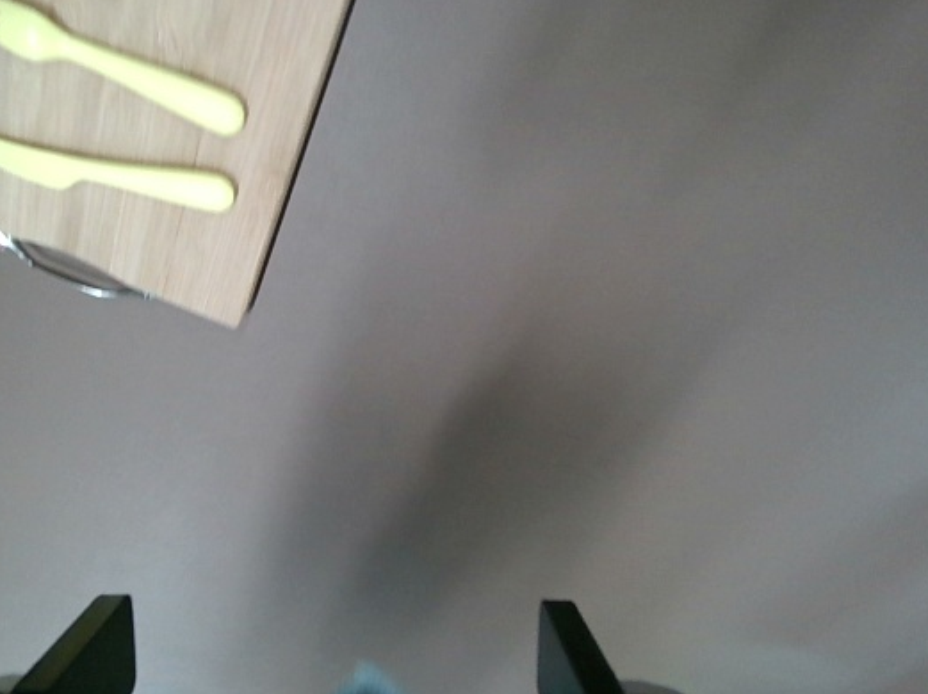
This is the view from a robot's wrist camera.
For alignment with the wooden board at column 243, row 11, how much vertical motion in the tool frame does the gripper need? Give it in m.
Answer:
0.218 meters up
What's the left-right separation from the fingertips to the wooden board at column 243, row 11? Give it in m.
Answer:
0.062 meters to the left
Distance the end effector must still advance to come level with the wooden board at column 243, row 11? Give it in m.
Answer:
~0.218 meters
